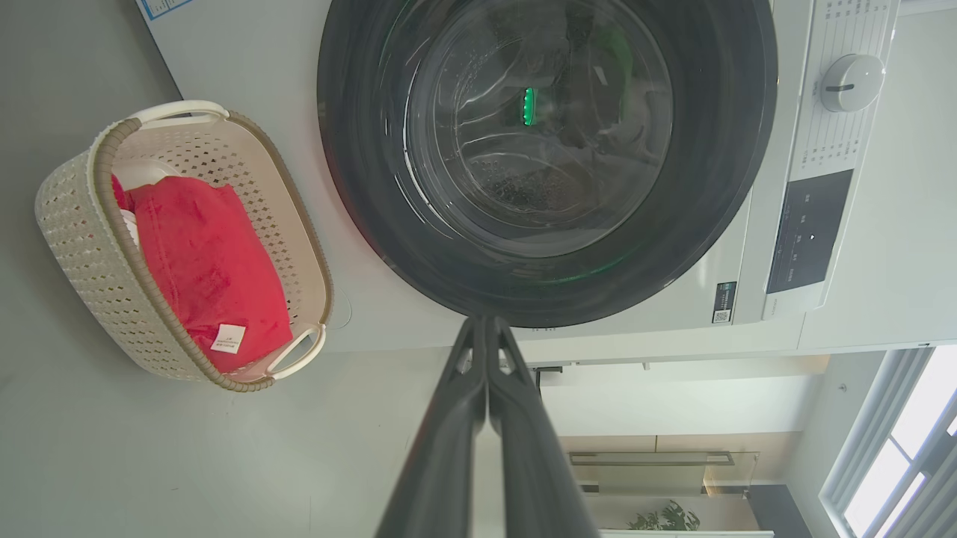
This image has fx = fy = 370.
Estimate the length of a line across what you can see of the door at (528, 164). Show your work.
Real size ≈ 46.0 cm
Edges: (329, 164), (759, 164)
Size in pixels = 759 − 329 = 430 px
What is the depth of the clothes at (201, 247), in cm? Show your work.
Real size ≈ 20.0 cm
Edges: (165, 177), (258, 359)
Size in pixels = √((258 − 165)² + (359 − 177)²) = 204 px
Distance = focal length × real size ÷ size in pixels = 370 × 20.0 ÷ 204 = 36.3 cm
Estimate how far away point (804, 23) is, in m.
0.331
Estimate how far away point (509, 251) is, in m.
0.500
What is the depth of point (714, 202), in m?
0.372
